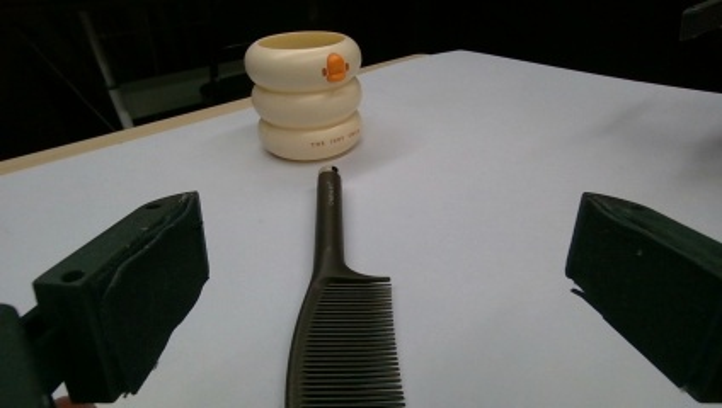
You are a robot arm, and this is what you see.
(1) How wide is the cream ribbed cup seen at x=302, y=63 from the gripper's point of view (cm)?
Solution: About 9.4 cm
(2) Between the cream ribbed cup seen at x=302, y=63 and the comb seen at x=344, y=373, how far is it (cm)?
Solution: About 22.9 cm
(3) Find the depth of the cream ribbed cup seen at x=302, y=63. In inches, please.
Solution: About 11.5 in
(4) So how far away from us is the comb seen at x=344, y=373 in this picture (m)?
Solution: About 0.168 m
